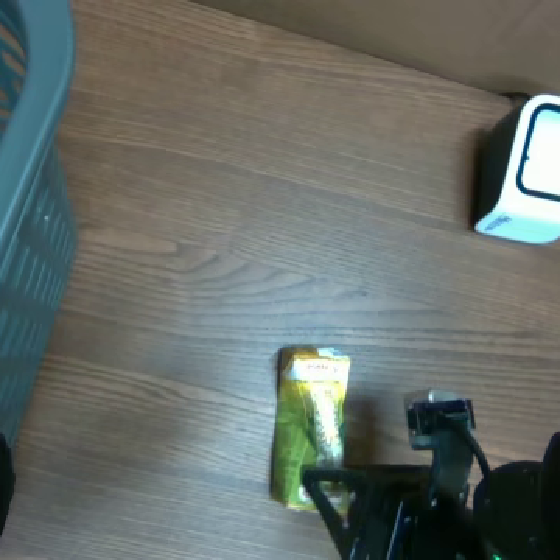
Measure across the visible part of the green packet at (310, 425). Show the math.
True size ≈ 13.2 cm
Edge pixels: (304, 510), (316, 348)
Size in pixels = √((316 − 304)² + (510 − 348)²) = 162 px
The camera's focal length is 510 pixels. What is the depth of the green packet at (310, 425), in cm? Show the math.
Distance from the camera = focal length × true size ÷ size in pixels = 510 × 13.2 ÷ 162 = 41.6 cm
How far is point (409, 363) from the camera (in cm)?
48.7
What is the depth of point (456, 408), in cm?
36.0
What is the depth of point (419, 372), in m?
0.487
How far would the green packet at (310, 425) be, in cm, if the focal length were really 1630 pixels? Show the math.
Distance from the camera = focal length × true size ÷ size in pixels = 1630 × 13.2 ÷ 162 = 132.8 cm
